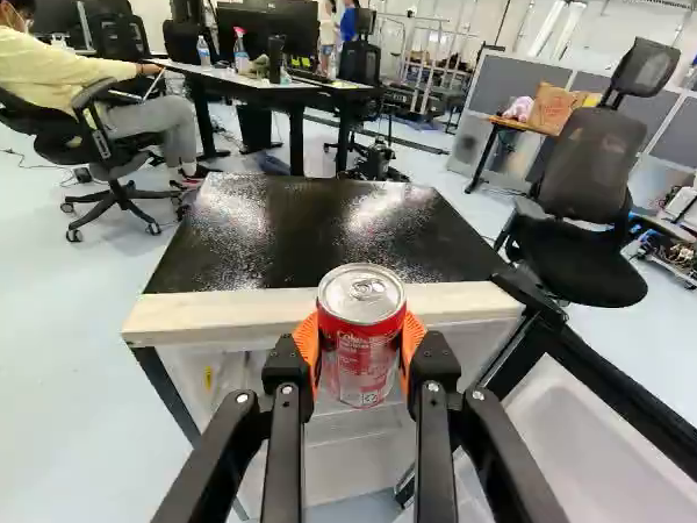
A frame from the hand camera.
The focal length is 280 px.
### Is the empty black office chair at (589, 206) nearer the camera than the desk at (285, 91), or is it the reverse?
The empty black office chair

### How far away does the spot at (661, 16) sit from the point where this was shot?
About 14.8 feet

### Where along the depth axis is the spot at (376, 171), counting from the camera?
About 7.8 feet

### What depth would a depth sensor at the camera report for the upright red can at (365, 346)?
About 0.6 feet

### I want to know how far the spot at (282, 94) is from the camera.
About 5.2 feet

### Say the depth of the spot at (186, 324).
About 0.8 feet

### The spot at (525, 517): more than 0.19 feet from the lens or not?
Yes

